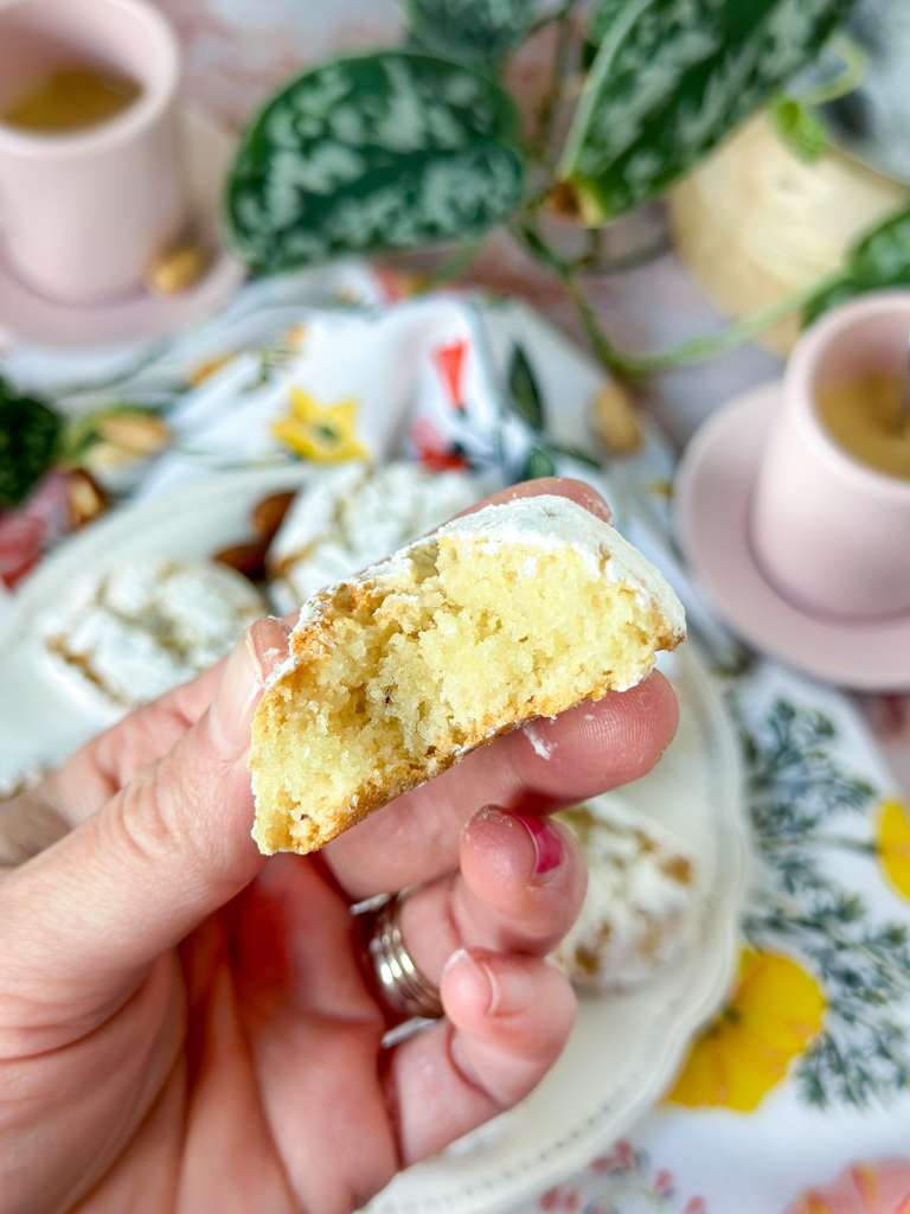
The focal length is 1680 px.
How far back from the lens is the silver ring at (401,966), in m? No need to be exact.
0.23 m, roughly.
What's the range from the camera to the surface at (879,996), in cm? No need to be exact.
Somewhere near 24 cm.
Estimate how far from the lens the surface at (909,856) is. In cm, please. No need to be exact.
Close to 25 cm.
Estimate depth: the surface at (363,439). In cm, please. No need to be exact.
About 27 cm.
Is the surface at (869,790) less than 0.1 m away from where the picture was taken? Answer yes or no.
no
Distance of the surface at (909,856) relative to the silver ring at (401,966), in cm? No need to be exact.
Around 8 cm.
